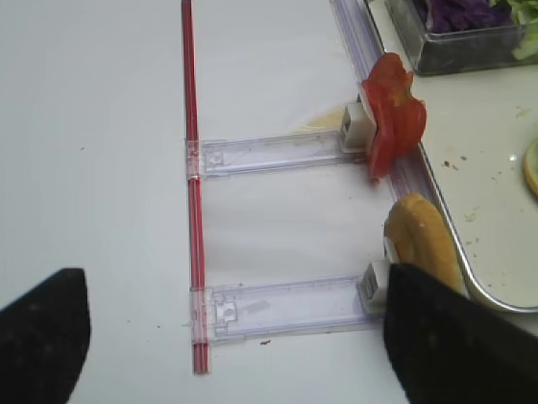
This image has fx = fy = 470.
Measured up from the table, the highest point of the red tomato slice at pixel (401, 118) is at 5.5 cm.
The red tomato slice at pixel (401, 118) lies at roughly 35.7 cm from the camera.
